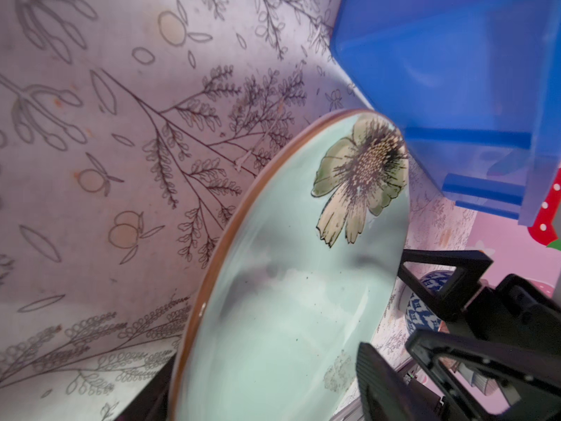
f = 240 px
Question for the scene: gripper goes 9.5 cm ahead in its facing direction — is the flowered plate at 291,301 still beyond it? No.
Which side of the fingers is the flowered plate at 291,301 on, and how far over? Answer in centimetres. Right by 0.9 cm.
